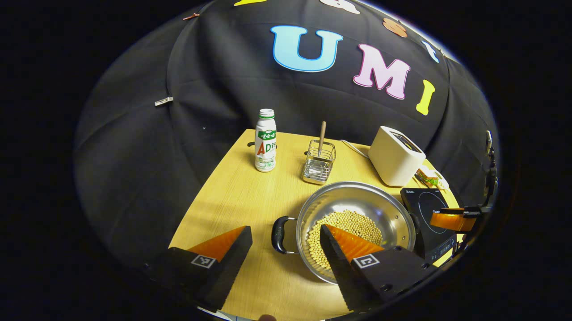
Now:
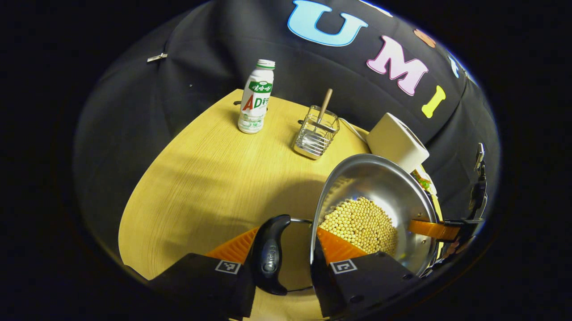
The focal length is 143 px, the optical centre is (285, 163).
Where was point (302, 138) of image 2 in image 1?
[308, 170]
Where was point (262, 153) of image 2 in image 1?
[279, 186]
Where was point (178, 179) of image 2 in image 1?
[217, 213]
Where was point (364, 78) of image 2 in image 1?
[355, 95]
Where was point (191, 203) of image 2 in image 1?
[231, 229]
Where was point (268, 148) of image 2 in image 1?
[283, 181]
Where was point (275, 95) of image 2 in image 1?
[281, 131]
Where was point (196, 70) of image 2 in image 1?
[205, 114]
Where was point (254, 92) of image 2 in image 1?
[263, 139]
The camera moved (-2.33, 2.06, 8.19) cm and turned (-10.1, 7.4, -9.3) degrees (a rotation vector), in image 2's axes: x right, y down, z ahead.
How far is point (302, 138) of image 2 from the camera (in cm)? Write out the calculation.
Same point in image 1: (308, 170)
Lens distortion: small
Corrected for the turn = (308, 170) rotated by (10.1, -7.4, 9.3) degrees = (290, 147)
Disparity in x = 290 - 302 = -12 px
Pixels from centre = 290 - 285 = 5 px
Depth = (focal length * move right - pixels from centre * move ahead) / disparity = (143 * (-2.33) - 5 * 8.19) / (-12) = (-333.19 - 40.95) / (-12) = -374.14 / (-12) = 31.2 cm
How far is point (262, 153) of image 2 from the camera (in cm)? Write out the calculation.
Same point in image 1: (279, 186)
Lens distortion: small
Corrected for the turn = (279, 186) rotated by (10.1, -7.4, 9.3) degrees = (259, 158)
Disparity in y = 158 - 153 = 5 px, too small to triangulate
Depth ~ 29.8 cm
